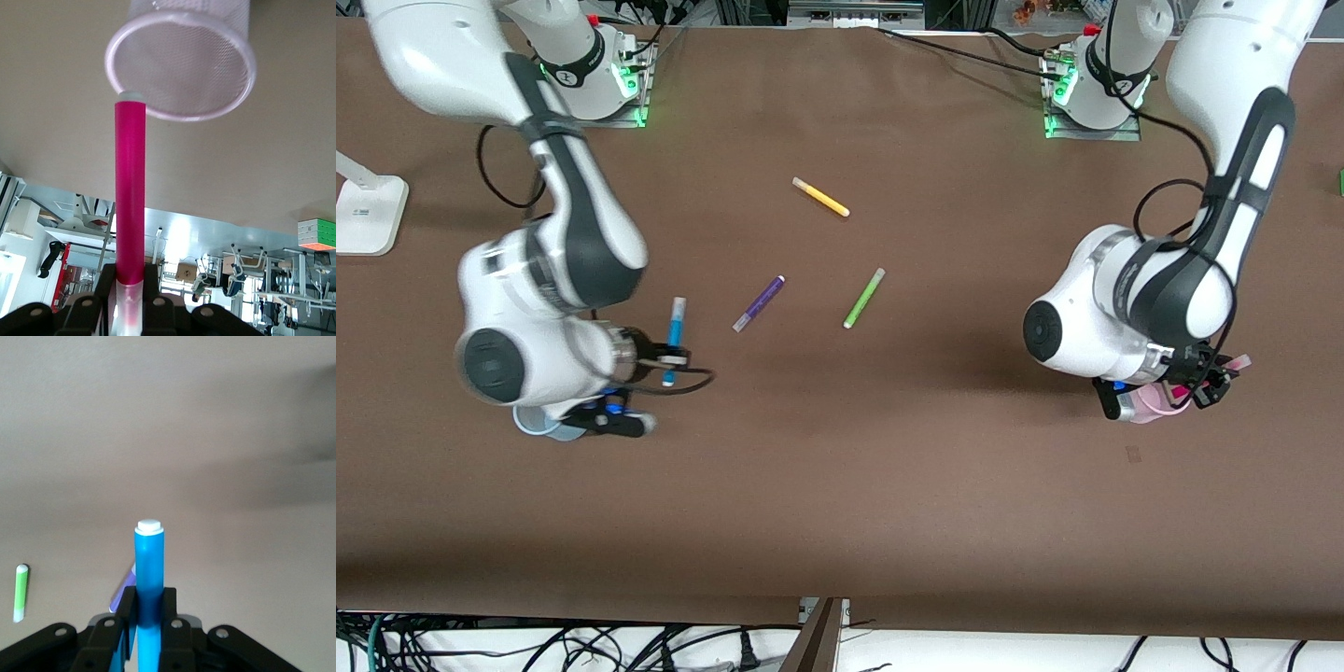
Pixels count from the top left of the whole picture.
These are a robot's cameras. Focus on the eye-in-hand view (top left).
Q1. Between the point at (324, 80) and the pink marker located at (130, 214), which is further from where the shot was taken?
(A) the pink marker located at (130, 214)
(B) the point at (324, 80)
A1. B

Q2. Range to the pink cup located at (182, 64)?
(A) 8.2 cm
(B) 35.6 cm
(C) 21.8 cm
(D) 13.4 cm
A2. C

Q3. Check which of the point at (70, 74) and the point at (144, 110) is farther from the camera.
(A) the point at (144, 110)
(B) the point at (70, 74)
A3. B

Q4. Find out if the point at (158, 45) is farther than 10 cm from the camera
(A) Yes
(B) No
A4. A

